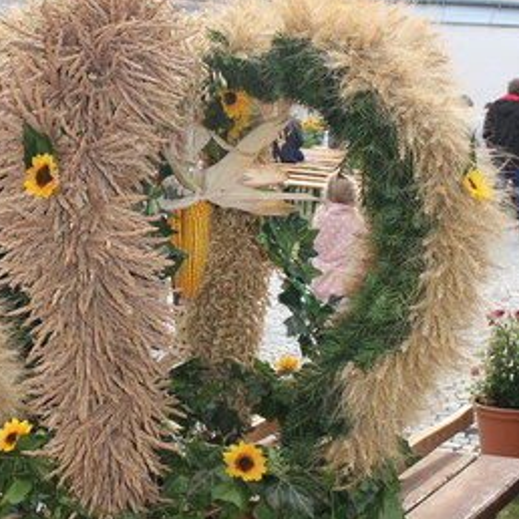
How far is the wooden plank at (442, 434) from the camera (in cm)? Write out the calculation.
Edges: (411, 451), (474, 412)
True size ≈ 21.9 cm
Size in pixels = √((474 - 411)² + (451 - 412)²) = 74 px
Focal length ≈ 1460 px
Distance from the camera = focal length × true size / size in pixels = 1460 × 21.9 / 74 = 432.1 cm
